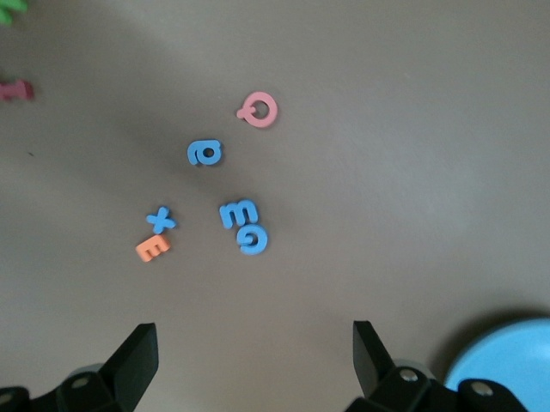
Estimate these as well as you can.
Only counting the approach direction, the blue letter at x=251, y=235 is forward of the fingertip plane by 18.8 centimeters.
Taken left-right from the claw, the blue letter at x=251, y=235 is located 1.4 centimeters left.
